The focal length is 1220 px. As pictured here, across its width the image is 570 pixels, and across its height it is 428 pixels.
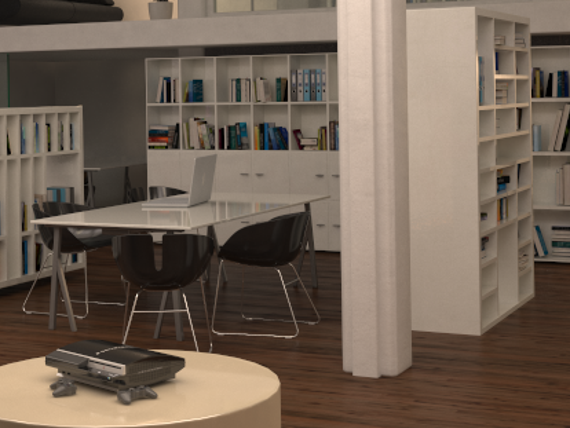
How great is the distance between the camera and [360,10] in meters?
8.59

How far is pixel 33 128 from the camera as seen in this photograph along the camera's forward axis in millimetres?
12682

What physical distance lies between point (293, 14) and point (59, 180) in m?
3.54

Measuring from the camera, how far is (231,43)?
49.5 ft

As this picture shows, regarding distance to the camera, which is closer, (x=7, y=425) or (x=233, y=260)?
(x=7, y=425)

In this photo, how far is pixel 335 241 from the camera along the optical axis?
15.3 meters

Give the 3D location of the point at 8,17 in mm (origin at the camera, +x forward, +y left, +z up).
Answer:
(18237, 4207, 2989)

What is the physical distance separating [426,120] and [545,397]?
9.37 feet

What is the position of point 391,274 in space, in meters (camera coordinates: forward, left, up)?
(8.79, -0.75, -0.42)

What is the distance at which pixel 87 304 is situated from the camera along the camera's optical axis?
1112 cm

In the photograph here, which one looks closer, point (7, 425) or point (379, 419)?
point (7, 425)

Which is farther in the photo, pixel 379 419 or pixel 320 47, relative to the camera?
pixel 320 47

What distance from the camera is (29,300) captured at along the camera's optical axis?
12.1 metres

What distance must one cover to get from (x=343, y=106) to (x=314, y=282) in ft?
14.0

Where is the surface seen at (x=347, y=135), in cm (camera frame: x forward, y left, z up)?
(879, -45, 57)

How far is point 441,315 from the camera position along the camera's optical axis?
1039cm

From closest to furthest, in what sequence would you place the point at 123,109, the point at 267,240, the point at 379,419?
1. the point at 379,419
2. the point at 267,240
3. the point at 123,109

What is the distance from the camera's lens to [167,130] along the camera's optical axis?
16136 millimetres

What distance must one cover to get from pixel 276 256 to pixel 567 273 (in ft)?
15.1

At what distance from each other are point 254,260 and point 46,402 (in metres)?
4.52

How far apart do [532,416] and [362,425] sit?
108cm

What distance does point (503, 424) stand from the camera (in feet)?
25.0

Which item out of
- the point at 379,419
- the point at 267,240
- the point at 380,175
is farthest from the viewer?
the point at 267,240
